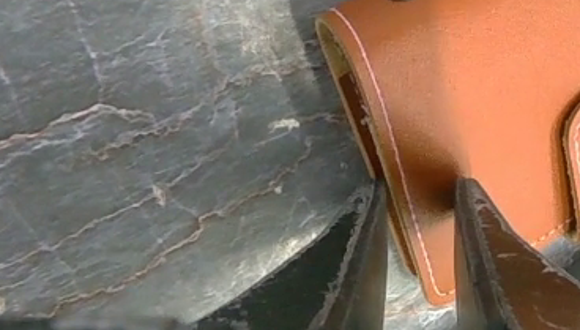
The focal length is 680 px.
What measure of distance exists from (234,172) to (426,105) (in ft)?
0.131

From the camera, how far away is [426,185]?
140 mm

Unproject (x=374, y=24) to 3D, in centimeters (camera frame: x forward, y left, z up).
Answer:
(12.3, -1.6, 2.6)

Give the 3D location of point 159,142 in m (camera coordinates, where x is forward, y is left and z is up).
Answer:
(0.132, 0.023, 0.004)

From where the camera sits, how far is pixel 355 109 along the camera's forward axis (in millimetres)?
137

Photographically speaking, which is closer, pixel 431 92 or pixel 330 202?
pixel 431 92

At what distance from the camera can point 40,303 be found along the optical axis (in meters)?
0.135

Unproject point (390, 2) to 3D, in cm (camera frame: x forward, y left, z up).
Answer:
(12.5, -1.9, 3.0)

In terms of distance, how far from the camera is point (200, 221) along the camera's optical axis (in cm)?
14.1

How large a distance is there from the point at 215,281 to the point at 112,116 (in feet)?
0.135

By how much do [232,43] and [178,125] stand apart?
18 millimetres

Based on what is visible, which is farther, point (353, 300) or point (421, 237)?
point (421, 237)

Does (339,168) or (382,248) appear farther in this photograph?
(339,168)

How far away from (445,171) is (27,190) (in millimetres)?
77

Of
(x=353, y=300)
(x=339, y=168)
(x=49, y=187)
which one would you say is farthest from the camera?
(x=339, y=168)

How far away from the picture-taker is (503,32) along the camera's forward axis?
13.1 cm

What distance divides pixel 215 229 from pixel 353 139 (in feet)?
0.109

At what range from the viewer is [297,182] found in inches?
5.72

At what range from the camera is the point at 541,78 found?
0.454 feet

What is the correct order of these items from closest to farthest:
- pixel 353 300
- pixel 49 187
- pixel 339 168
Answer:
pixel 353 300, pixel 49 187, pixel 339 168

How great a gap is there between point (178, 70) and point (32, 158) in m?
0.028

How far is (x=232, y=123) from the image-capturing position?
135 millimetres

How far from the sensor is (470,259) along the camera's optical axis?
9.9 cm
